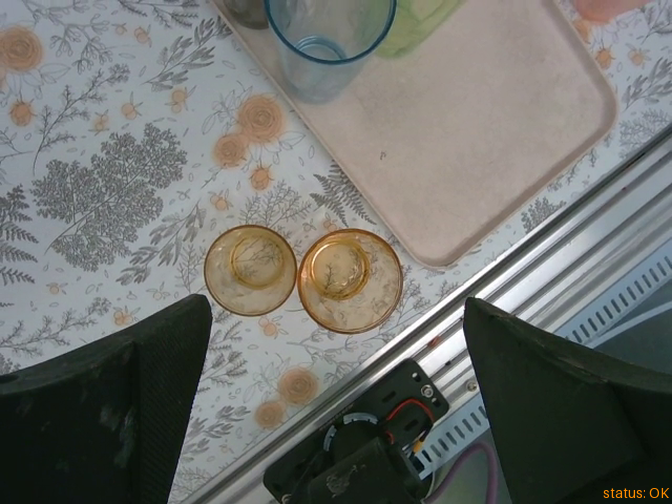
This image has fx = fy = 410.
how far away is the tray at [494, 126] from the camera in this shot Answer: The depth is 413 mm.
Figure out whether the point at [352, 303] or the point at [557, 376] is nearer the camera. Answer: The point at [557, 376], it seems.
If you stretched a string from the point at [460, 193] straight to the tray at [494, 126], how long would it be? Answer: That's roughly 76 mm.
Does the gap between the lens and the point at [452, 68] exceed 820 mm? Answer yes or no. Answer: No.
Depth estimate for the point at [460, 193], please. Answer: I'd say 415 mm.
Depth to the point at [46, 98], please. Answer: 370 mm or so.
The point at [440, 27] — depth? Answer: Approximately 400 mm.
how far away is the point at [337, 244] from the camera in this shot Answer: Close to 405 mm.
